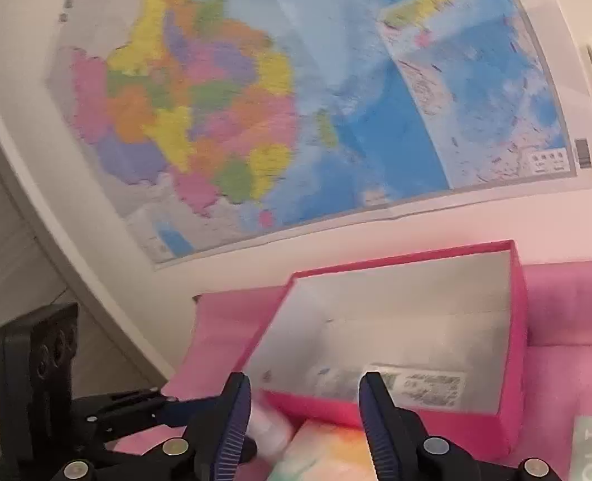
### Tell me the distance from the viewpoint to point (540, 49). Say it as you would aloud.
twenty centimetres

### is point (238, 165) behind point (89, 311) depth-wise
no

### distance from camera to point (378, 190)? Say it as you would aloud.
thirty-seven centimetres

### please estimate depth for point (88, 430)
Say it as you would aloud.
seventeen centimetres

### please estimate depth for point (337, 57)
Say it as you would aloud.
thirty-one centimetres

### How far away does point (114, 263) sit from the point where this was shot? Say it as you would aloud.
one hundred eight centimetres

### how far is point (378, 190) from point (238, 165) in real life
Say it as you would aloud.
twenty centimetres

